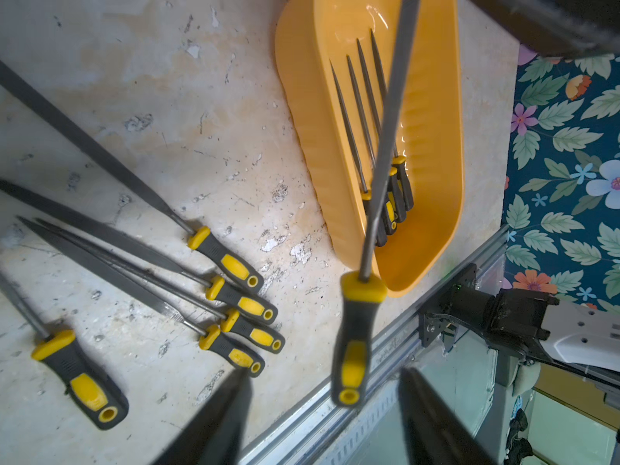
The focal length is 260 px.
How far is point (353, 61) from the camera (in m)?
0.241
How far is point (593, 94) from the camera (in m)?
0.488
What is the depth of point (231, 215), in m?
0.192
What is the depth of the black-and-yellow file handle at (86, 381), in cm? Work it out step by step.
True size ≈ 6.0 cm
Opposite edges: (48, 340), (122, 419)
Size in pixels = √((122 − 48)² + (419 − 340)²) = 108 px
Depth = focal length × true size ÷ size in pixels = 260 × 6.0 ÷ 108 = 14.4 cm
